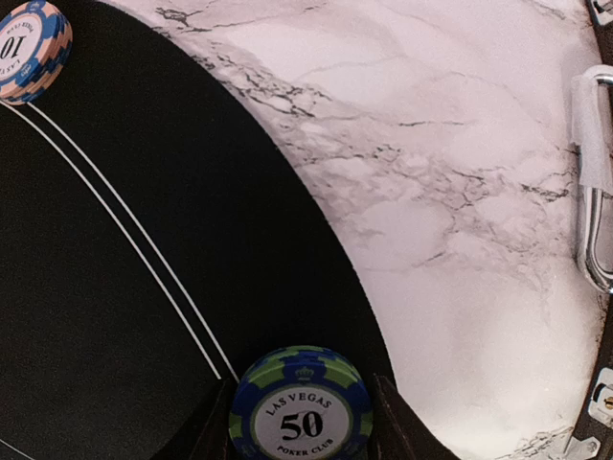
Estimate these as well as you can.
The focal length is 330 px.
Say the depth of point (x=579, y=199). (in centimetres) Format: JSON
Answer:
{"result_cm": 10.8}
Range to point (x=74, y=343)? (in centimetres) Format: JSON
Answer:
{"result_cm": 8.9}
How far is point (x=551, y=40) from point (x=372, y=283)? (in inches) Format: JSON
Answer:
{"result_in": 5.8}
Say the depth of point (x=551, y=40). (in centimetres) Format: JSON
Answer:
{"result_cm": 10.9}
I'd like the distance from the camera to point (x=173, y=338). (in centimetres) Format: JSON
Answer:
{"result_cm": 9.2}
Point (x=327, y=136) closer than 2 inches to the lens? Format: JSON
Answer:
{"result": false}
